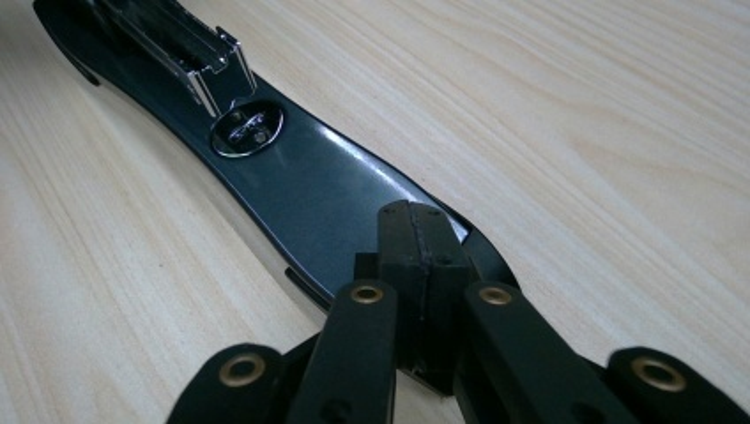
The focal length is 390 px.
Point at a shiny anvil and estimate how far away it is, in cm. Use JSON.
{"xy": [248, 129], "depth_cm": 13.5}
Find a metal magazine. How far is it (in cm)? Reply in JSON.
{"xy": [183, 41], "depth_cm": 12.2}
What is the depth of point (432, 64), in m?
0.170
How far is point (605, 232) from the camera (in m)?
0.132
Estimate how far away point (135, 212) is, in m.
0.141
